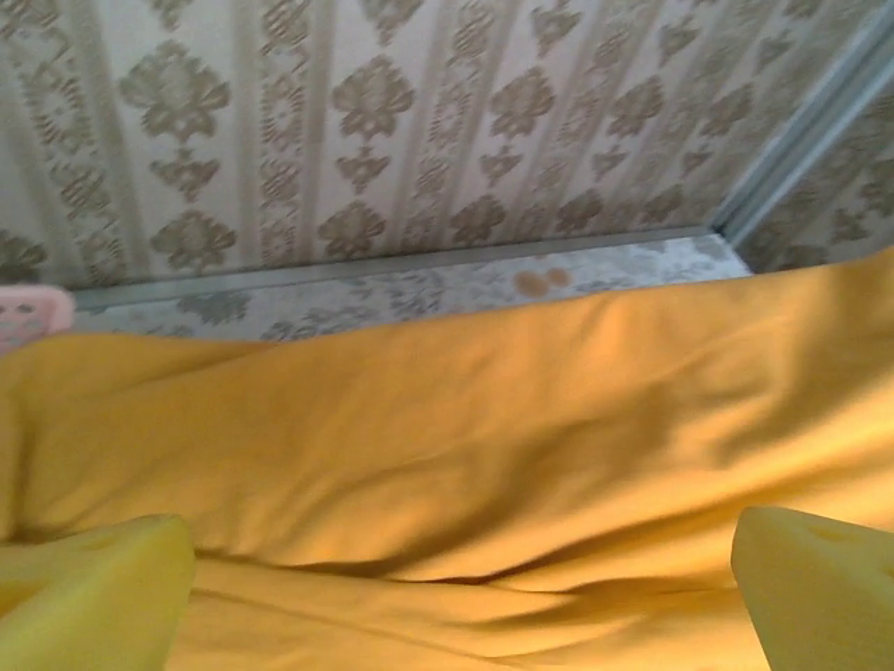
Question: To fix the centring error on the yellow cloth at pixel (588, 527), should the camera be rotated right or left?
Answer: Right.

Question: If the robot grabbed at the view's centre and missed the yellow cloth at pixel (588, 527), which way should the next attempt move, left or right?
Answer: Right.

